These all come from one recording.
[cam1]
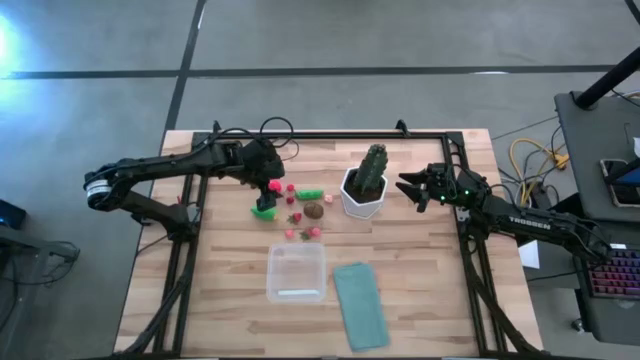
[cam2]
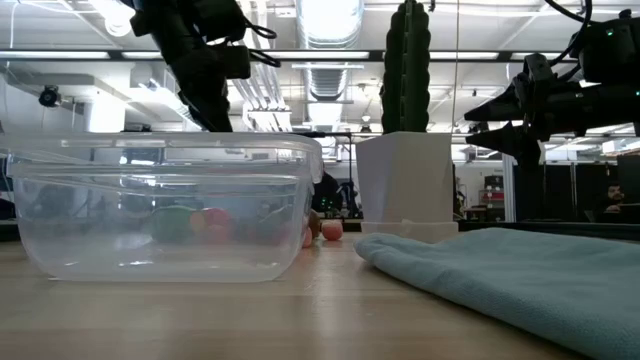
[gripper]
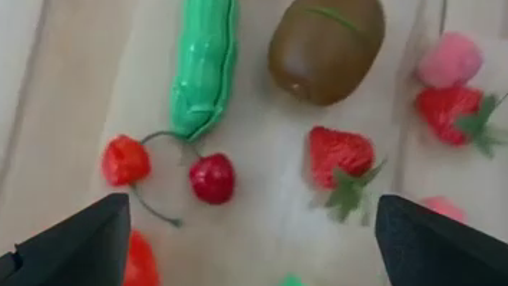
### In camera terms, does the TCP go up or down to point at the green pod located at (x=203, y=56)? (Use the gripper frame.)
Up

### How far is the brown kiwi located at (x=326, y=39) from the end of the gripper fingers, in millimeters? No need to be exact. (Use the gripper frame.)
135 millimetres

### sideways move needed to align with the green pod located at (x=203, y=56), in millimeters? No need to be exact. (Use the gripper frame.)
Left: 16 millimetres

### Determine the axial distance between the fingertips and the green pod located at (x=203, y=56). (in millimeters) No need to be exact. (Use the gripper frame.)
138 millimetres

